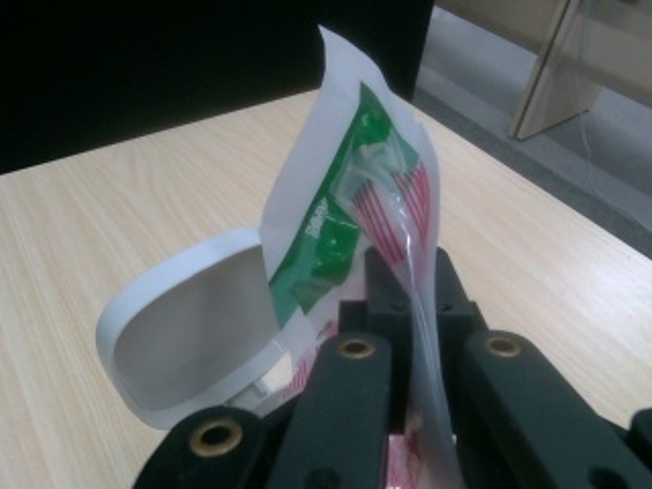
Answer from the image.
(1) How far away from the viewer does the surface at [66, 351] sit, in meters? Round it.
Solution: 0.31
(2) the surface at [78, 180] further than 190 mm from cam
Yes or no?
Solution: Yes
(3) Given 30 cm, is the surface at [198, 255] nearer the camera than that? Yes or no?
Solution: Yes
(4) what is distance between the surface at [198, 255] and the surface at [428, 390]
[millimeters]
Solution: 90
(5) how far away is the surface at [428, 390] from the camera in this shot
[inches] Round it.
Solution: 3
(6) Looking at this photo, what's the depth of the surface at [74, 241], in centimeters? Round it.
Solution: 38
